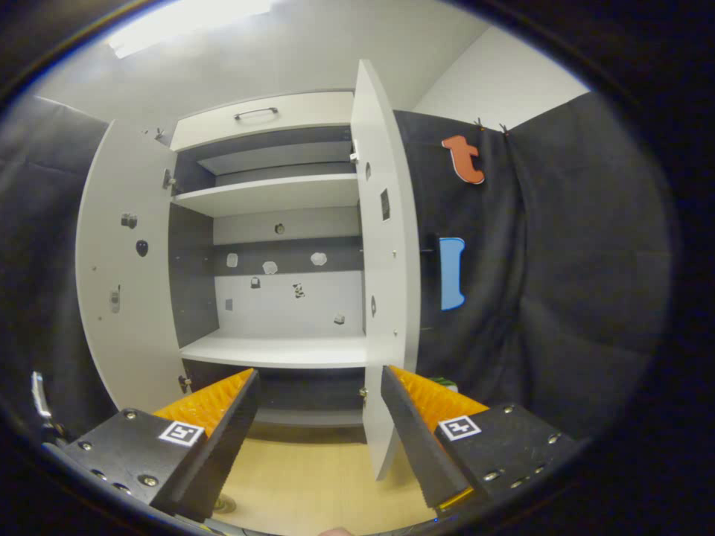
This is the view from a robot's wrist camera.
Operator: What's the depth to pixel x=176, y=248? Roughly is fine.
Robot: 48 centimetres.
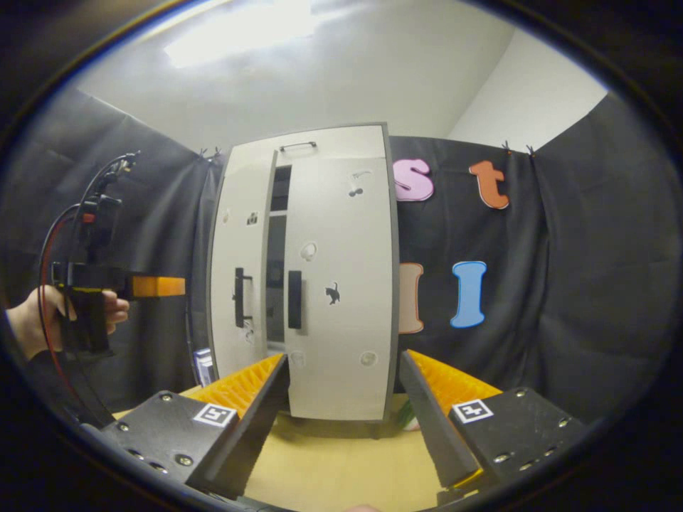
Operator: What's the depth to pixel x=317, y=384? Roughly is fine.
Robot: 50 centimetres.
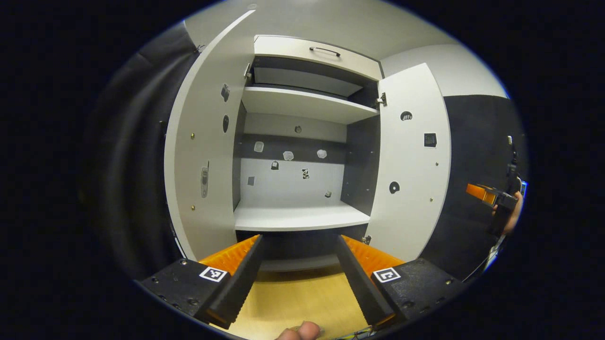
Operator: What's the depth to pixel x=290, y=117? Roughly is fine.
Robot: 62 centimetres.
